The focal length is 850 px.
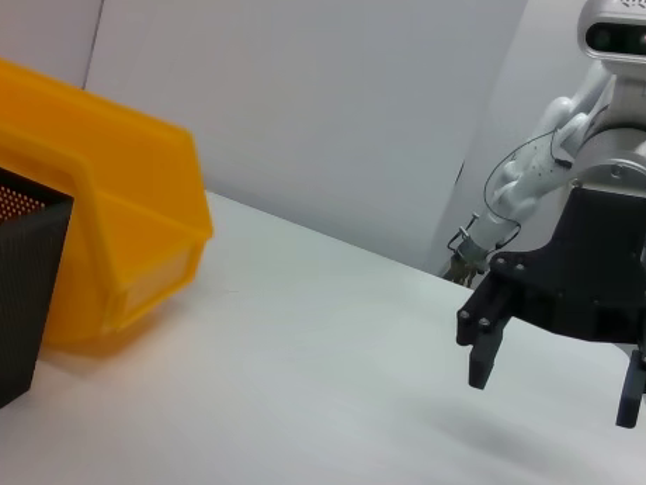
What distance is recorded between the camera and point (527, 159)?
2095 mm

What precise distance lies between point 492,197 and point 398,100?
129.4cm

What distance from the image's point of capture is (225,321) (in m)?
0.599

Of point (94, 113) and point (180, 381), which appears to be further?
point (94, 113)

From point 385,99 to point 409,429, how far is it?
42.1 centimetres

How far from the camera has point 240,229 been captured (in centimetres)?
79.4

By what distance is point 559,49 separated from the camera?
250.7 centimetres

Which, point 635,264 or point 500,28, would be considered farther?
point 500,28

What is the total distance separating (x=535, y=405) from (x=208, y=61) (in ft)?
1.566

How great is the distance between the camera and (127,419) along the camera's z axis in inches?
17.55

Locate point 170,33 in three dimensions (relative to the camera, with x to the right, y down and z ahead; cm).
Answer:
(-15.6, -21.4, 87.7)

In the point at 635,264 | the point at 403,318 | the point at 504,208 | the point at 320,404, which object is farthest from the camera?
the point at 504,208

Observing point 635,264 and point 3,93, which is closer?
point 635,264

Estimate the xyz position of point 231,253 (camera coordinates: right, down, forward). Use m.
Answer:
(-0.079, 0.010, 0.730)

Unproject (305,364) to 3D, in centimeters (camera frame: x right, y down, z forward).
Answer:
(-1.2, 8.3, 57.6)

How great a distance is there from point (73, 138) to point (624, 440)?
445 mm

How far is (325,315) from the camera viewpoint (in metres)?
0.666

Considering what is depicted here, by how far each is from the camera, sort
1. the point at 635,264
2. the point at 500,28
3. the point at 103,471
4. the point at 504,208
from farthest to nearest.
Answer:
the point at 504,208
the point at 500,28
the point at 635,264
the point at 103,471

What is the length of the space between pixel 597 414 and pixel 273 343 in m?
0.260

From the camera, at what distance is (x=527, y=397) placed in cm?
64.6

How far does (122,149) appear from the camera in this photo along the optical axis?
567mm

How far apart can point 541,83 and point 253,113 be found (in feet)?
5.994

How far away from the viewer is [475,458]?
1.741ft
